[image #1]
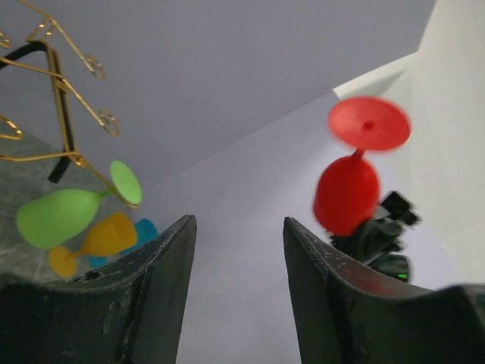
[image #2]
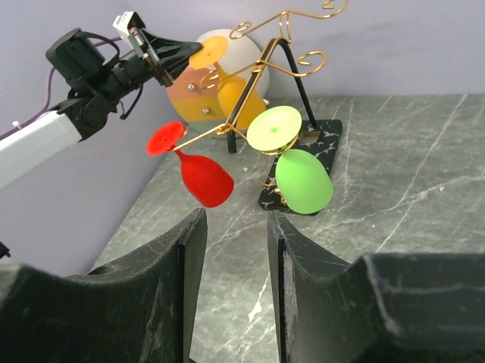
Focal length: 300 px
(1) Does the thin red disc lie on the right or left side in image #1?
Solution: right
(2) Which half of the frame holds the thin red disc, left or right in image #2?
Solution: left
